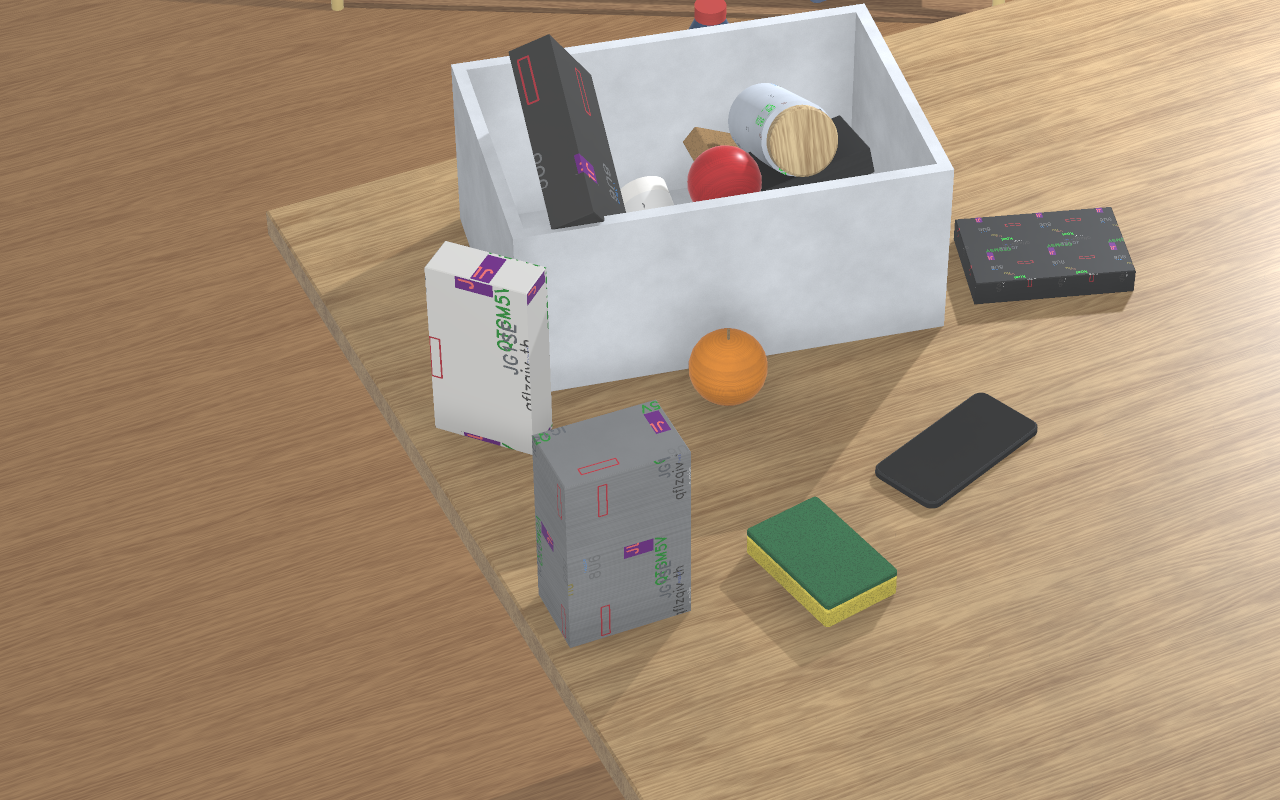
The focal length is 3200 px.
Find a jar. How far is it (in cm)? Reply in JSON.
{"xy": [783, 130], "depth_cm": 270.0}
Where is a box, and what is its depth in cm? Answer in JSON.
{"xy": [613, 522], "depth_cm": 244.2}
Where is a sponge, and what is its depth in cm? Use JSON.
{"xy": [821, 561], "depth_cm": 254.4}
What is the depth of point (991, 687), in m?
2.472
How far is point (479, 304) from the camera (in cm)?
259.9
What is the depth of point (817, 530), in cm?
257.1
